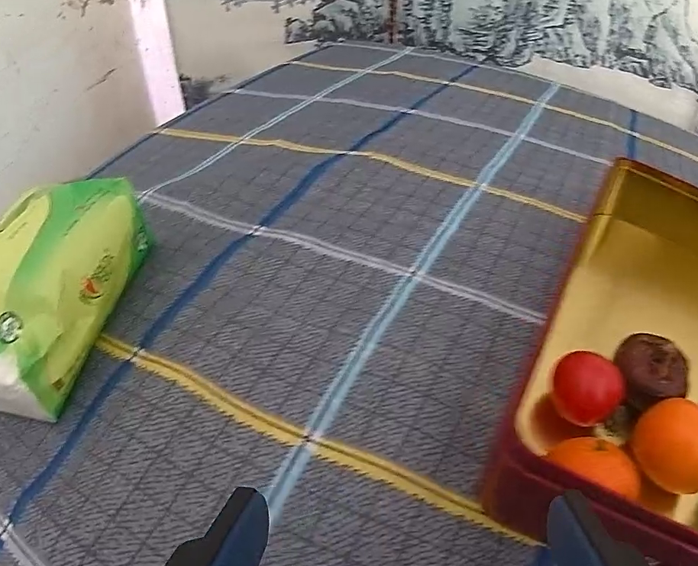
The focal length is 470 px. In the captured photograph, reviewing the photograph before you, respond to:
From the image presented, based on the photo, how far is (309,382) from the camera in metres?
0.20

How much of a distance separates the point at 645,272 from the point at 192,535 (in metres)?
0.28

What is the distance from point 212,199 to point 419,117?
20.5cm

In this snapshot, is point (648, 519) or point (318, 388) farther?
point (318, 388)

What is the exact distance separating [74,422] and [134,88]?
0.94 metres

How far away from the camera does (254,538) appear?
0.09m

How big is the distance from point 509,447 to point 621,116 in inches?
19.15

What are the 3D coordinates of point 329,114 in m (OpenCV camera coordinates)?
(-0.021, -0.159, 0.421)

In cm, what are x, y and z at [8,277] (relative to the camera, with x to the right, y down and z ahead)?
(-16.5, -1.2, 18.4)

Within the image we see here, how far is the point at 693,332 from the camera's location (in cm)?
21.1

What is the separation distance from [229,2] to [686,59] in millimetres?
758

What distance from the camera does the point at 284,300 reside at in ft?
0.79

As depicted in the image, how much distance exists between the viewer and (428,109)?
426 mm

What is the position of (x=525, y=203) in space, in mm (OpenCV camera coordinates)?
(118, -58, 302)

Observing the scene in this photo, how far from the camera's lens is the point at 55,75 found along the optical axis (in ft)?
2.38

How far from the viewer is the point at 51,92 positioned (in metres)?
0.73

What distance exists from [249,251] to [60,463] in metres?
0.16

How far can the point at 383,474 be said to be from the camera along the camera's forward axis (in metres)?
0.17

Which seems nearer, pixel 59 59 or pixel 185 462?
pixel 185 462

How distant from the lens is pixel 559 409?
16.9 centimetres

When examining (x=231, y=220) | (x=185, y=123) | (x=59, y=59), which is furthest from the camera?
(x=59, y=59)

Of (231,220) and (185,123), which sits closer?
(231,220)

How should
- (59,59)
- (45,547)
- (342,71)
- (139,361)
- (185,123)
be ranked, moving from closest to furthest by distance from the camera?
(45,547), (139,361), (185,123), (342,71), (59,59)
